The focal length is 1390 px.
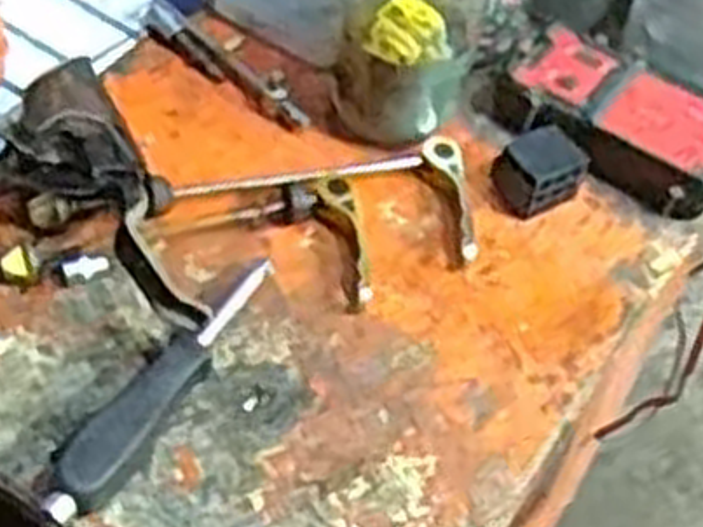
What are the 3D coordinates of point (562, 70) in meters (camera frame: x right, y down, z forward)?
(0.097, -0.090, 0.663)

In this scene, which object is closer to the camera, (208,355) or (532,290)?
(208,355)

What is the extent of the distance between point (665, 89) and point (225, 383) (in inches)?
9.91

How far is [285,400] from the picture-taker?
0.564 meters

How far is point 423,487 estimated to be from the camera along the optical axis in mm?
547

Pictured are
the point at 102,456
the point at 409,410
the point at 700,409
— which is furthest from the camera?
the point at 700,409

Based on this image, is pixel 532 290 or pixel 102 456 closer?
pixel 102 456

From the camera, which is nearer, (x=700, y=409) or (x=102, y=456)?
(x=102, y=456)

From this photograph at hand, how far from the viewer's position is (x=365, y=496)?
54.1 cm

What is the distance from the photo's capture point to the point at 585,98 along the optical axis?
25.74 inches

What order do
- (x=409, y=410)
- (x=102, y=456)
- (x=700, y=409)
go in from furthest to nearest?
(x=700, y=409) > (x=409, y=410) > (x=102, y=456)

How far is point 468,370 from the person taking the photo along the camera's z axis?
23.01 inches

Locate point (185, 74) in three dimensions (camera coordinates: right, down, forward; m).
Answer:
(-0.080, -0.091, 0.667)

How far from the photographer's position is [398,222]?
627 millimetres

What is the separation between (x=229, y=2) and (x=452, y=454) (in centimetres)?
26.5

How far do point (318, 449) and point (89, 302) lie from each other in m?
0.116

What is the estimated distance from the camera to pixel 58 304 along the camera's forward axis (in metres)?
0.578

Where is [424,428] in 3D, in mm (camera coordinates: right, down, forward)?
(29, 66, 565)

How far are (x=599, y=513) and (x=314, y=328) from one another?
1.842ft

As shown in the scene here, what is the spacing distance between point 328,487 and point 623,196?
204 mm

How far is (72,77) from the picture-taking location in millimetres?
609

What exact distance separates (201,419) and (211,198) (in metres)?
0.109

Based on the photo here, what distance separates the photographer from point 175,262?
60.3 cm
